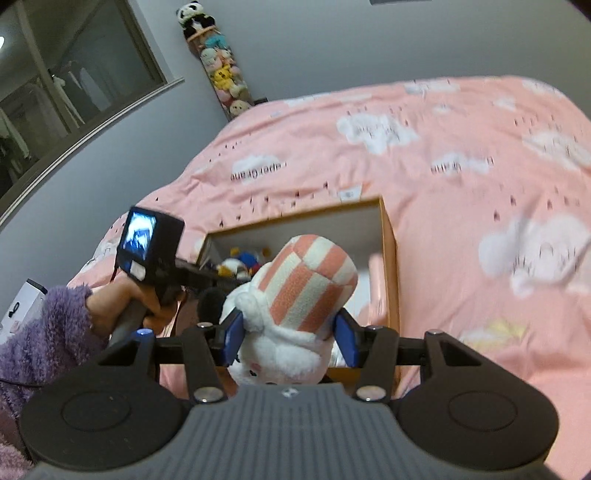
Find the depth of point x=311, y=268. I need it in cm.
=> Roughly 13.0 cm
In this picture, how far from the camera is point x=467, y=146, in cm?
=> Roughly 58.7 cm
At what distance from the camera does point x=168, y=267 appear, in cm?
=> Roughly 28.9 cm
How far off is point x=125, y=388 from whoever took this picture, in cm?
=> Roughly 5.8 cm
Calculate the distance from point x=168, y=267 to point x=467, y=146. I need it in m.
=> Roughly 0.741 m
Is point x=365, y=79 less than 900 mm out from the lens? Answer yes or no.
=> No
